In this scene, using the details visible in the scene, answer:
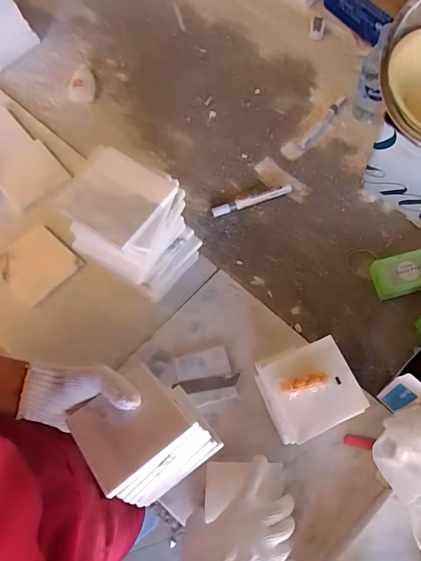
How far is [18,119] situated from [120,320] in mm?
441

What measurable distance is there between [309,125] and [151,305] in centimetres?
44.3

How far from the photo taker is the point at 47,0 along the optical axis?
994 mm

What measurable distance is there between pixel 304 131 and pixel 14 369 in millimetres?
609

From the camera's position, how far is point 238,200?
0.696 meters

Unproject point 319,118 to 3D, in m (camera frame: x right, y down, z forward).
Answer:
(0.215, -0.295, 0.753)

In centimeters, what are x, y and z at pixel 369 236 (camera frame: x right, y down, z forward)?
(28.1, -7.0, 65.6)

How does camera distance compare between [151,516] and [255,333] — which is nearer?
[255,333]

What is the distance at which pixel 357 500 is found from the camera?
48.7 centimetres

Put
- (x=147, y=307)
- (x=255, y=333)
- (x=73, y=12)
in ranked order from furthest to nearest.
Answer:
(x=73, y=12), (x=147, y=307), (x=255, y=333)

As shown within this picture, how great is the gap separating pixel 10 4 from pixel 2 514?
2.874ft

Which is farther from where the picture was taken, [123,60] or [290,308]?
[123,60]

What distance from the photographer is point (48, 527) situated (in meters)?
0.406

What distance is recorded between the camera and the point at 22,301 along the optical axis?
667 millimetres

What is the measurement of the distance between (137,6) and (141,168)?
613mm

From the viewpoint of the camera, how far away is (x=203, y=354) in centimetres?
58.4

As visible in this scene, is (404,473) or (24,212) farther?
(24,212)

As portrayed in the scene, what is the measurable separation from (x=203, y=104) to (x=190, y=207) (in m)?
0.228

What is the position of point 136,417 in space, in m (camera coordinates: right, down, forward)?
(-0.073, 0.150, 0.417)

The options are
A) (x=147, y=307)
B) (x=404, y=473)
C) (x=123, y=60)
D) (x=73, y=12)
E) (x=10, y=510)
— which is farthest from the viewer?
(x=73, y=12)

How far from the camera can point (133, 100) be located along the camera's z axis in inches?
32.86

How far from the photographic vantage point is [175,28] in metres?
0.904

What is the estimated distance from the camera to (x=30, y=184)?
2.430 feet
